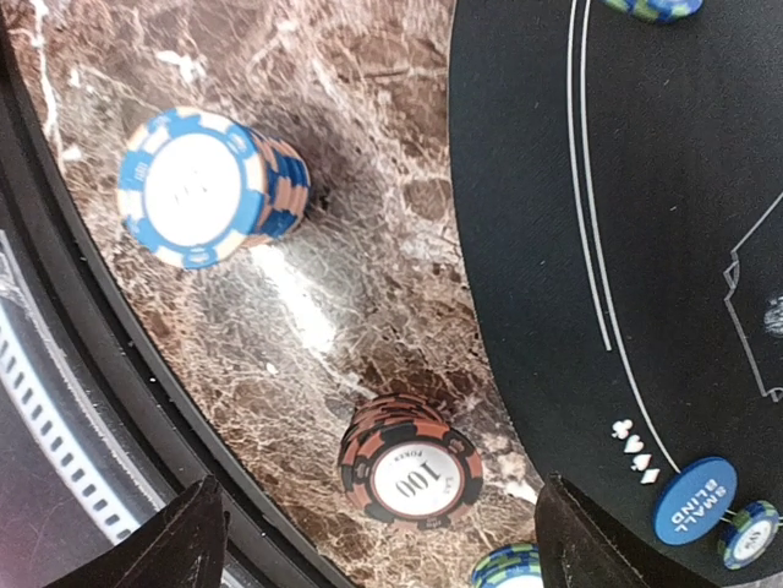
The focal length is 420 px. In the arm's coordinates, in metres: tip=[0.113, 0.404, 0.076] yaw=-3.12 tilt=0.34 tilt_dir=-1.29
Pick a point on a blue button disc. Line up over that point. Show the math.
Blue button disc: at (694, 501)
Where the gripper would land: (389, 463)
Error right in the image ≈ 0.140 m
Error up in the image ≈ -0.051 m
Image right, in the arm's axes = (cos(yaw), sin(yaw)) = (cos(-3.12), sin(-3.12)) = (-1.000, -0.022)
Image up, in the arm's axes = (-sin(yaw), cos(yaw)) = (0.022, -1.000)
Move = error right · image right + error up · image up = 0.140 · (-1.000, -0.022) + (-0.051) · (0.022, -1.000) = (-0.141, 0.048) m
Target = tip + move = (0.113, 0.404) + (-0.141, 0.048) = (-0.028, 0.452) m
Distance to move = √((-0.141)² + 0.048²) = 0.149 m
Lined up before moving (within 0.02 m)? 0.149 ≥ 0.02, so no
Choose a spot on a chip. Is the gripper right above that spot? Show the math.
Chip: at (191, 184)
Where the gripper would land: (389, 463)
Error right in the image ≈ -0.046 m
Error up in the image ≈ 0.079 m
Image right, in the arm's axes = (cos(yaw), sin(yaw)) = (cos(-3.12), sin(-3.12)) = (-1.000, -0.022)
Image up, in the arm's axes = (-sin(yaw), cos(yaw)) = (0.022, -1.000)
Move = error right · image right + error up · image up = -0.046 · (-1.000, -0.022) + 0.079 · (0.022, -1.000) = (0.048, -0.078) m
Target = tip + move = (0.113, 0.404) + (0.048, -0.078) = (0.161, 0.326) m
Distance to move = √(0.048² + (-0.078)²) = 0.092 m
Lined up (within 0.02 m)? 0.092 ≥ 0.02, so no
